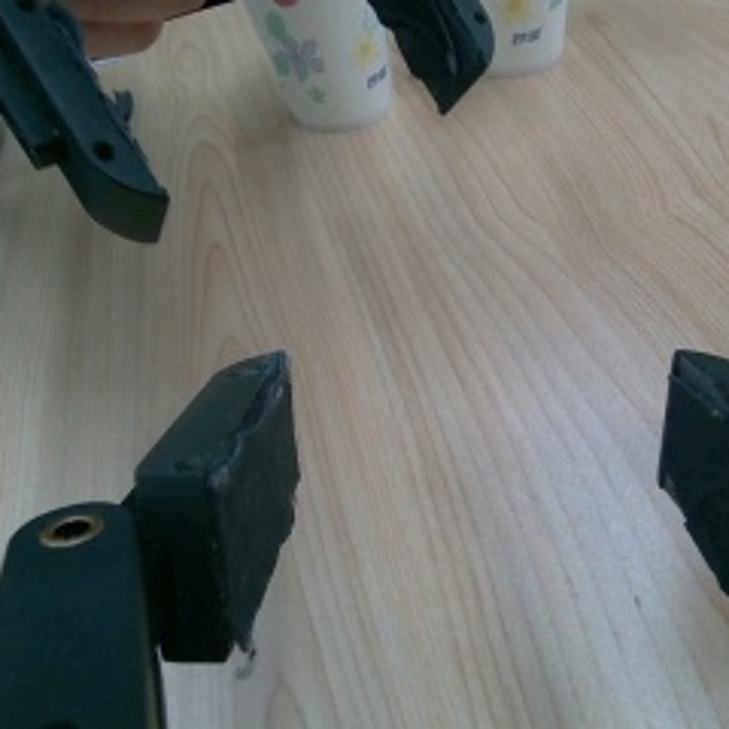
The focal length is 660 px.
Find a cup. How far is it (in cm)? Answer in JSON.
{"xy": [323, 37], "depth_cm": 29.1}
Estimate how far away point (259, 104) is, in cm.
36.0
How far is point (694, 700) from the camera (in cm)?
15.3
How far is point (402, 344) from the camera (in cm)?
23.6
